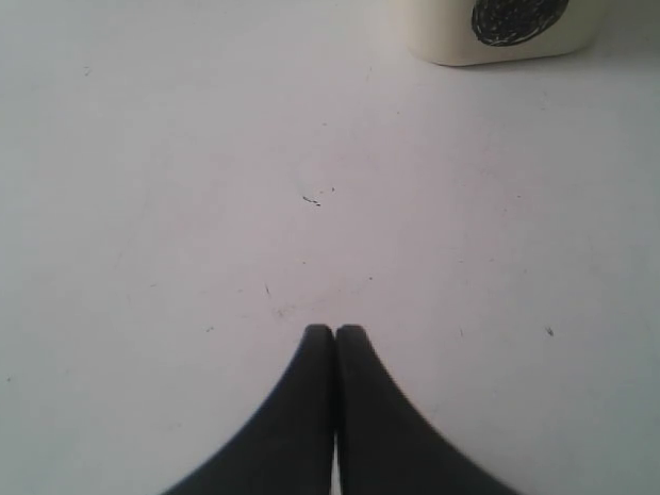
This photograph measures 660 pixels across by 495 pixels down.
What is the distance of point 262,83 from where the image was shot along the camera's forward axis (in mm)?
444

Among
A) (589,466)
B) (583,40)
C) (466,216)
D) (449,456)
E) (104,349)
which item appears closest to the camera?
(449,456)

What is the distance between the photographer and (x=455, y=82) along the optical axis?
1.406ft

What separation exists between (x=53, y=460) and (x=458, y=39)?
0.394m

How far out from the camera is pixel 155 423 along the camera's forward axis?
0.808ft

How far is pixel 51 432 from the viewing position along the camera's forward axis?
248 mm

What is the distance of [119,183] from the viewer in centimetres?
36.9

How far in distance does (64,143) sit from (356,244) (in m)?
0.250

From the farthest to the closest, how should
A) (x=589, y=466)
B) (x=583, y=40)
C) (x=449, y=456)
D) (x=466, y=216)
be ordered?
(x=583, y=40) > (x=466, y=216) > (x=589, y=466) > (x=449, y=456)

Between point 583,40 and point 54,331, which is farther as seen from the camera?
point 583,40

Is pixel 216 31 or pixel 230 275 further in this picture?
pixel 216 31

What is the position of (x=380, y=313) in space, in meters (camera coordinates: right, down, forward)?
(0.027, 0.035, 0.282)

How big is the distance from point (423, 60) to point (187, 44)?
0.221 meters

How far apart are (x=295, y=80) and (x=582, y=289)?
0.283 m

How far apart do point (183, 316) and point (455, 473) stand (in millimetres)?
241

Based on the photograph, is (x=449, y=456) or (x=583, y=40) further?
(x=583, y=40)

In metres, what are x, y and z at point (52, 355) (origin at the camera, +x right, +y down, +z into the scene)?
(-0.143, 0.055, 0.274)

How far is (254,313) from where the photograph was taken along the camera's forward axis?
0.939 ft

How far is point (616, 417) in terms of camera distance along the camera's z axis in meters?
0.237

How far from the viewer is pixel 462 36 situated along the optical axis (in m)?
0.420

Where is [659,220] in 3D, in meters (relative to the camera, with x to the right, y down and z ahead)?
(0.199, -0.016, 0.321)

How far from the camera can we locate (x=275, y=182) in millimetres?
361

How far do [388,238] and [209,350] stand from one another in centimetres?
12.4
